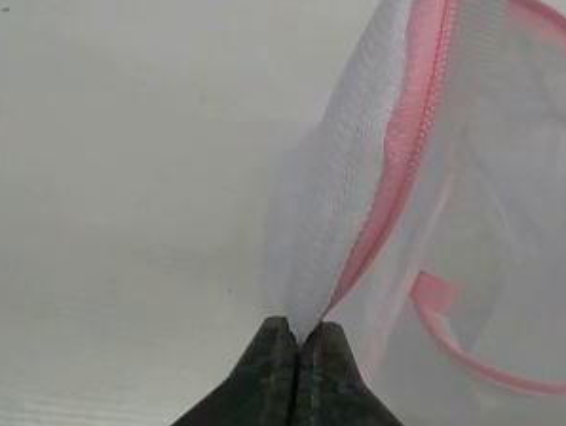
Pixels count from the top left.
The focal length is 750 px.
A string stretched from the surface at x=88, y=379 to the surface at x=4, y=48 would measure 0.213 meters.
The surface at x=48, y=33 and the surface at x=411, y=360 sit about 0.295 meters from each other.
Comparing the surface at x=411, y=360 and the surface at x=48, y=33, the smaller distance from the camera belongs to the surface at x=411, y=360.
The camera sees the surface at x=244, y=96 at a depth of 0.463 meters.
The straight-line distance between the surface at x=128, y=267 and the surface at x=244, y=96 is 0.129 meters.
